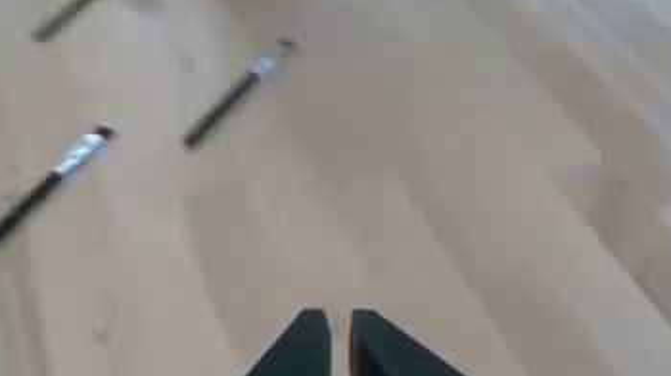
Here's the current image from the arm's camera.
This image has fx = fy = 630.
How far laterally do the gripper fingers have to travel to be aligned with the dark handle located at (37, 194)?
A: 18.0 centimetres to the right B: 18.0 centimetres to the left
B
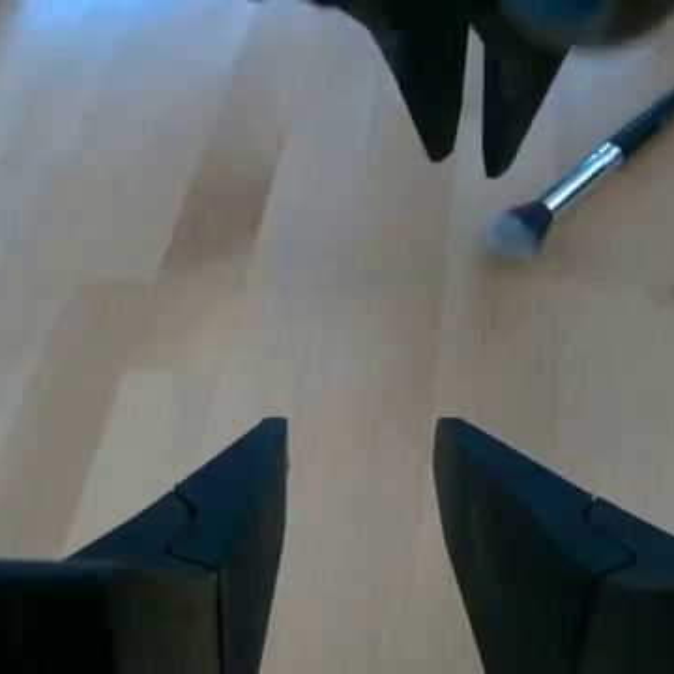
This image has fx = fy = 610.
How far laterally do the gripper fingers have to travel to be aligned with the makeup brush located at (519, 231)?
A: 8.5 centimetres to the right B: 8.5 centimetres to the left
A
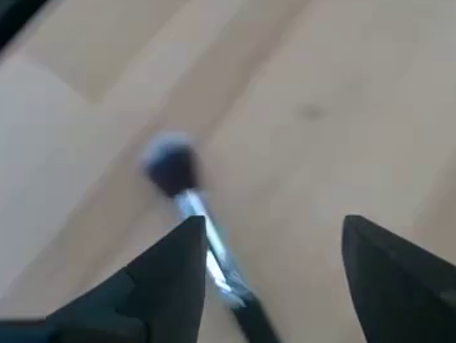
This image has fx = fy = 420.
How far laterally do the gripper fingers have to travel to be aligned with the brush located at (168, 162)?
A: 3.7 centimetres to the left B: 3.7 centimetres to the right
A
